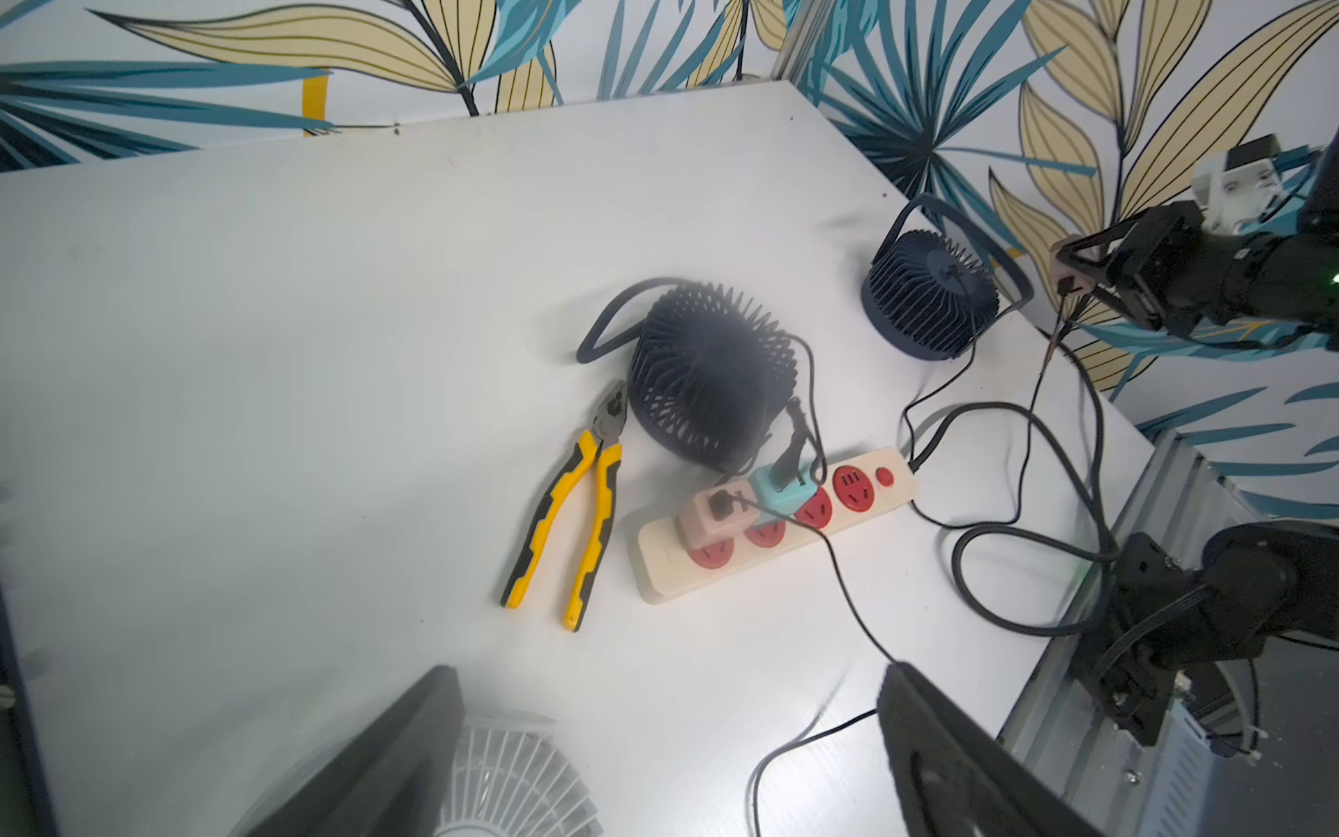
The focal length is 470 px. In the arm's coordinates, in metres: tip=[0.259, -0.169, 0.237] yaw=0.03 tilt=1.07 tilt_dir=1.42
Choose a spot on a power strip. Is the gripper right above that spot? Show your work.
Power strip: pixel (663, 572)
Where the gripper would land: (554, 719)
Gap right in the picture: about 0.056 m
Gap up in the picture: about 0.075 m
Picture right, in the arm's axes = (cos(yaw), sin(yaw)) = (cos(0.03), sin(0.03)) = (1.000, 0.030)
Picture up, in the arm's axes = (-sin(yaw), cos(yaw)) = (-0.030, 1.000)
Move = gap right * picture right + gap up * picture up = 0.056 * (1.000, 0.030) + 0.075 * (-0.030, 1.000) = (0.054, 0.077) m
Target = tip + move = (0.259, -0.169) + (0.054, 0.077) = (0.313, -0.092) m
Length of the move = sqrt(0.054^2 + 0.077^2) = 0.094 m
Lined up (within 0.02 m)? 0.094 >= 0.02, so no
